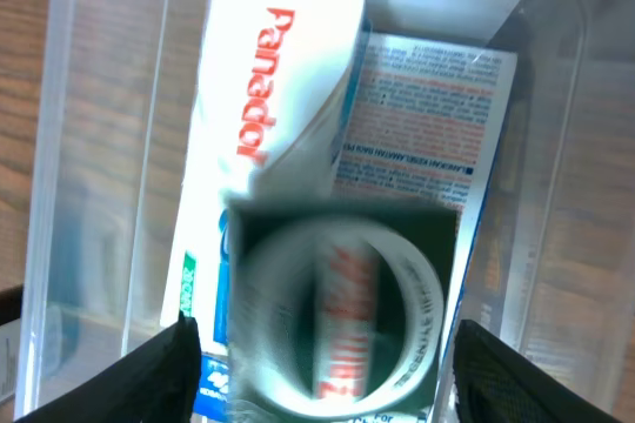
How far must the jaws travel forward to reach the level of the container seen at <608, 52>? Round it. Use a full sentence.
Only counting the approach direction, the container seen at <608, 52> is forward of the fingertip plane by 10 centimeters.

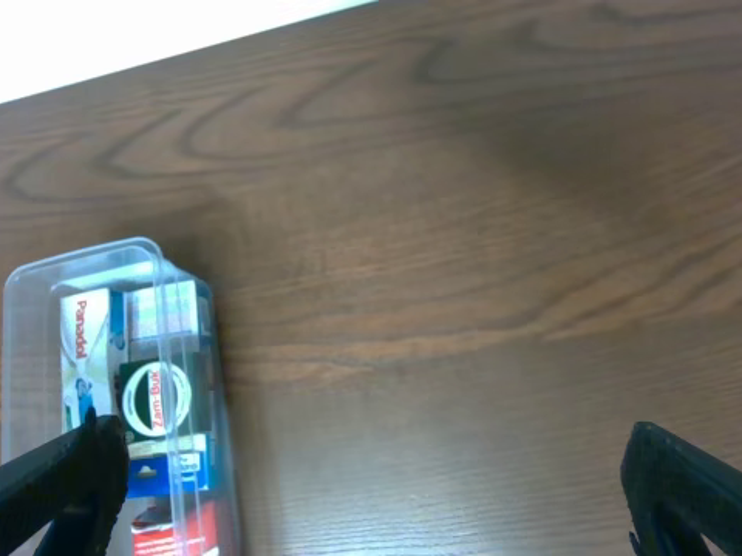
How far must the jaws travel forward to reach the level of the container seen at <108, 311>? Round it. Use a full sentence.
Only counting the approach direction, the container seen at <108, 311> is forward of the fingertip plane by 28 centimeters.

